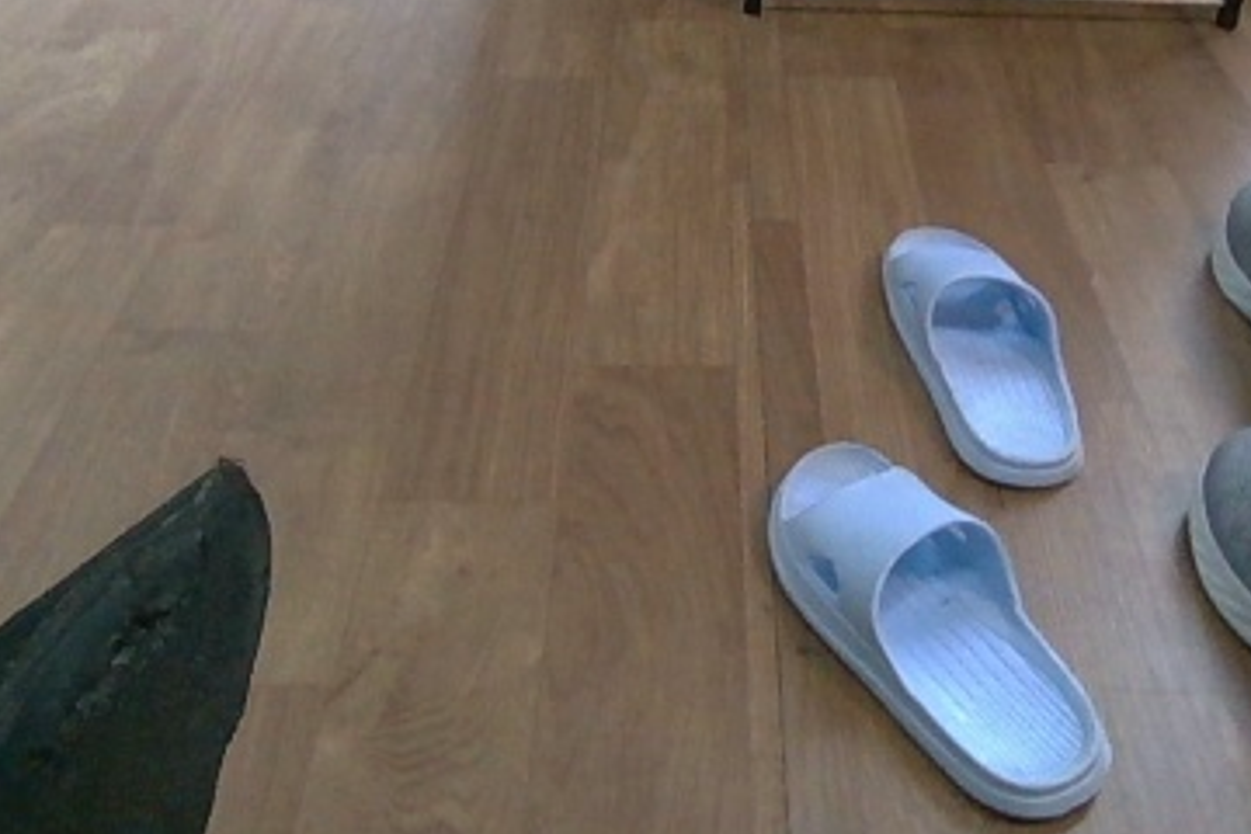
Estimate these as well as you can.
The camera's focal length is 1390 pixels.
Imagine arms parked at each side of the frame. Which arm, left or right, would need to stretch less to reach the white slipper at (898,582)?
right
To reach the white slipper from the image centre, should the gripper move towards or away from the image's right edge?
towards
